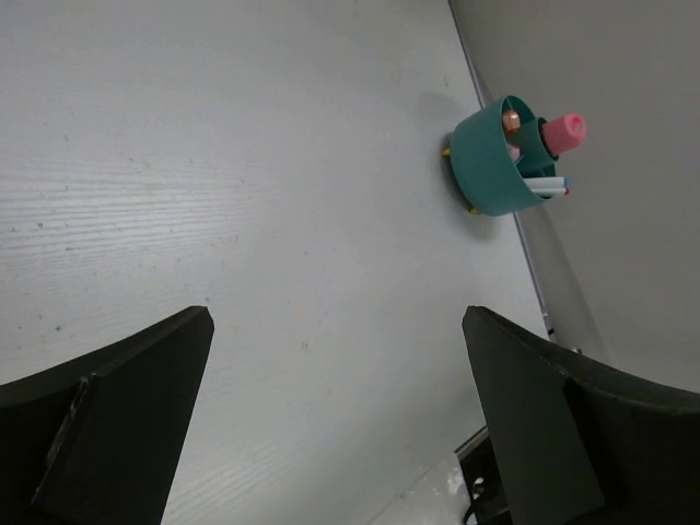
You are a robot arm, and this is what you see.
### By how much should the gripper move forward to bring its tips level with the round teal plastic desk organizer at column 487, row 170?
34.8 cm

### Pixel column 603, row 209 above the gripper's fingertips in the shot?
Yes

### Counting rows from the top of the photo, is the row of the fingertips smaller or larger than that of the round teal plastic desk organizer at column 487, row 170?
Larger

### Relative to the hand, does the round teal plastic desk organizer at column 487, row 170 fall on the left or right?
Right

